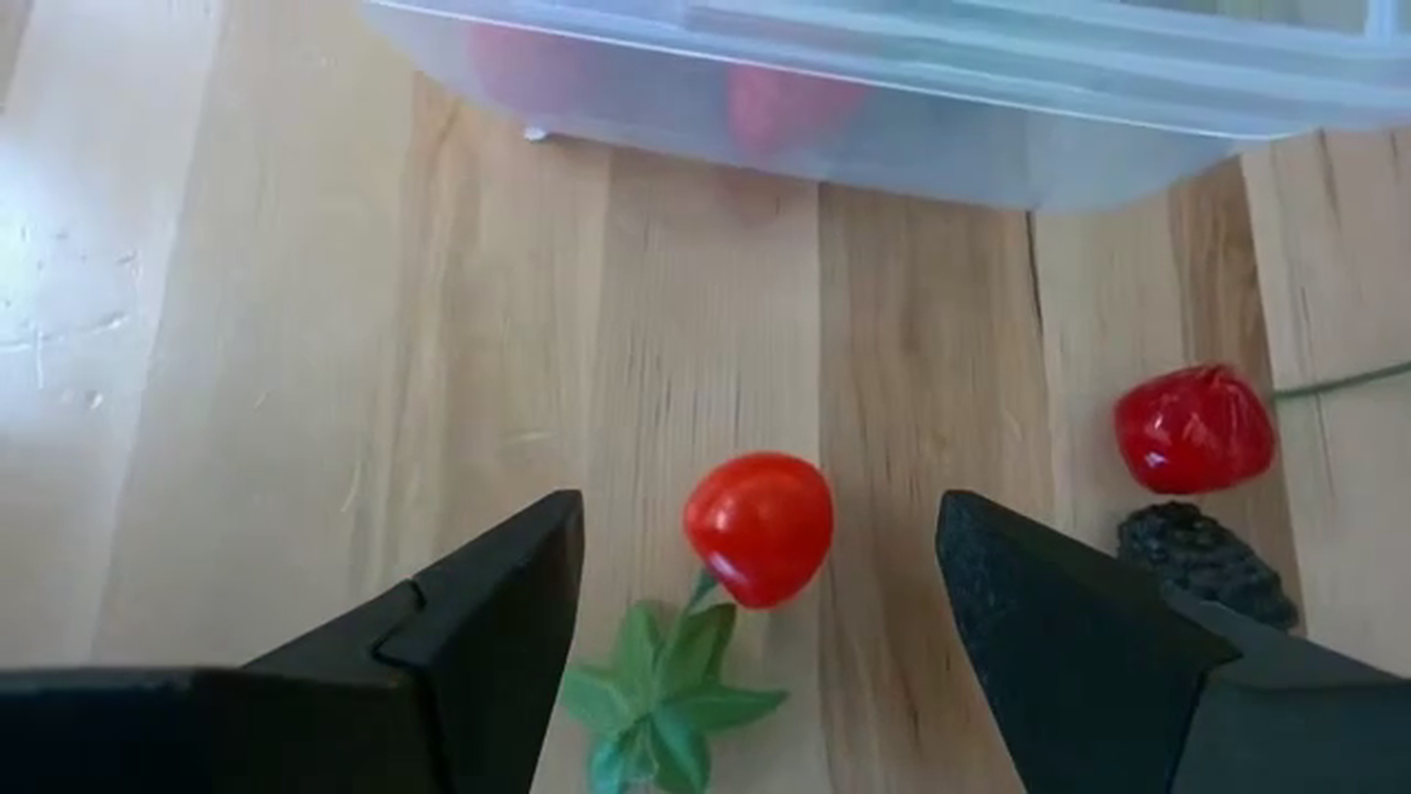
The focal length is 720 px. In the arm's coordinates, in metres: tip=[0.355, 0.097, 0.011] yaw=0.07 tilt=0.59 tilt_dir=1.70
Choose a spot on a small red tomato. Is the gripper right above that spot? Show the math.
Small red tomato: at (761, 503)
Going straight down, the gripper lands at: (775, 530)
Gap right in the image ≈ -0.002 m
Gap up in the image ≈ 0.004 m
Image right, in the arm's axes = (cos(yaw), sin(yaw)) = (cos(0.07), sin(0.07)) = (0.998, 0.070)
Image up, in the arm's axes = (-sin(yaw), cos(yaw)) = (-0.070, 0.998)
Move = gap right × image right + gap up × image up = -0.002 × (0.998, 0.070) + 0.004 × (-0.070, 0.998) = (-0.002, 0.004) m
New position = tip + move = (0.355, 0.097) + (-0.002, 0.004) = (0.353, 0.101) m
Distance to move = √((-0.002)² + 0.004²) = 0.004 m
Lined up (within 0.02 m)? 0.004 < 0.02, so yes
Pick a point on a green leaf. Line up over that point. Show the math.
Green leaf: at (717, 706)
Going straight down, the gripper lands at: (775, 530)
Gap right in the image ≈ -0.009 m
Gap up in the image ≈ -0.027 m
Image right, in the arm's axes = (cos(yaw), sin(yaw)) = (cos(0.07), sin(0.07)) = (0.998, 0.070)
Image up, in the arm's axes = (-sin(yaw), cos(yaw)) = (-0.070, 0.998)
Move = gap right × image right + gap up × image up = -0.009 × (0.998, 0.070) + (-0.027) × (-0.070, 0.998) = (-0.007, -0.028) m
New position = tip + move = (0.355, 0.097) + (-0.007, -0.028) = (0.348, 0.069) m
Distance to move = √((-0.007)² + (-0.028)²) = 0.029 m
Lined up before moving (within 0.02 m)? 0.029 ≥ 0.02, so no
